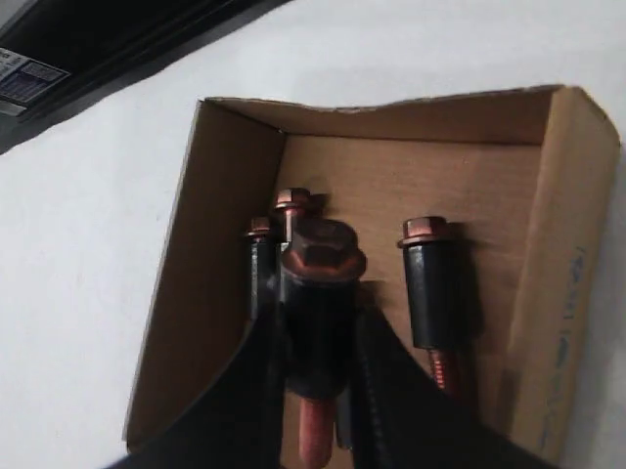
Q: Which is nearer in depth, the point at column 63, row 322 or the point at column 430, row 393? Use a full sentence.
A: Checking the point at column 63, row 322 against the point at column 430, row 393, the one with less depth is the point at column 430, row 393.
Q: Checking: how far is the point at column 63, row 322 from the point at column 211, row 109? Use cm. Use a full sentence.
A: The point at column 211, row 109 lies at a distance from the point at column 63, row 322 of about 25.3 centimetres.
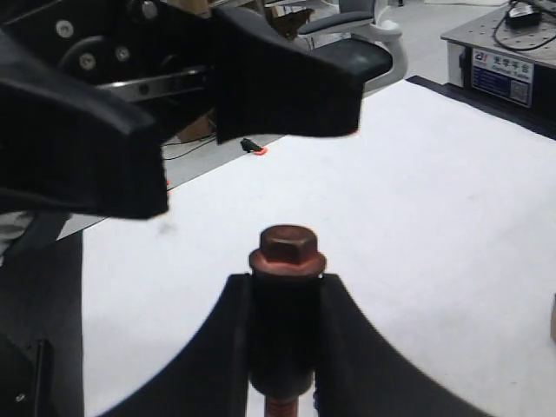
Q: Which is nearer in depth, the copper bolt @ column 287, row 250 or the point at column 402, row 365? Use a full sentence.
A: Checking the copper bolt @ column 287, row 250 against the point at column 402, row 365, the one with less depth is the point at column 402, row 365.
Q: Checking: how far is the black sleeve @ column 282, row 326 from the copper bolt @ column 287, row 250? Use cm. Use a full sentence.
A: The copper bolt @ column 287, row 250 lies at a distance from the black sleeve @ column 282, row 326 of about 1.9 centimetres.
